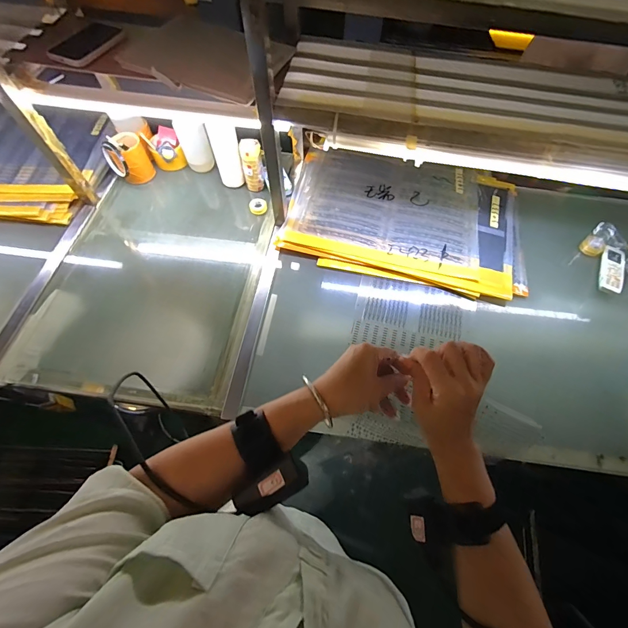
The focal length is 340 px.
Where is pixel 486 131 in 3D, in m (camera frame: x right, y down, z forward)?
(0.317, -0.334, 0.580)

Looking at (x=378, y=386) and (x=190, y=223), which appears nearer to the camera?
(x=378, y=386)

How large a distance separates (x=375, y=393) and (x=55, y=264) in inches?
32.20

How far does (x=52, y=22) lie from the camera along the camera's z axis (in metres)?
0.783

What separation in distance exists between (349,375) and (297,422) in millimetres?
74

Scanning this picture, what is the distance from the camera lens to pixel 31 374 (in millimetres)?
708

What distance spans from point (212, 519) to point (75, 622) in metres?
0.116

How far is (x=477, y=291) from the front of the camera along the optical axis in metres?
0.784

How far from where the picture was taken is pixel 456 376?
0.354 m

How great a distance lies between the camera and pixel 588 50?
1022 mm

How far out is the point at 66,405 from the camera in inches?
33.89

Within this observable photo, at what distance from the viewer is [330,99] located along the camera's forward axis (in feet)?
2.118

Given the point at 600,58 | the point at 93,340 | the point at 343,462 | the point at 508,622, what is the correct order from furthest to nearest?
the point at 600,58 > the point at 93,340 > the point at 343,462 > the point at 508,622

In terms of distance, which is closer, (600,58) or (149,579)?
(149,579)

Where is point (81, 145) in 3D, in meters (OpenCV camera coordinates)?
(-0.644, -0.476, 0.980)

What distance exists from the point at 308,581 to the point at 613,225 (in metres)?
1.014

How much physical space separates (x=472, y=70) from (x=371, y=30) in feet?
2.834

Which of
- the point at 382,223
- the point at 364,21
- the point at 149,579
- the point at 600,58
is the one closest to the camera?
the point at 149,579

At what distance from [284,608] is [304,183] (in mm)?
917

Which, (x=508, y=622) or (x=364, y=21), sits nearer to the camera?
(x=508, y=622)

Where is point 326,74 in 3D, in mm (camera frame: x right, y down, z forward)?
(31, -508, 693)

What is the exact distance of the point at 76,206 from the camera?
892mm

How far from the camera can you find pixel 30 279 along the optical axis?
2.645 ft
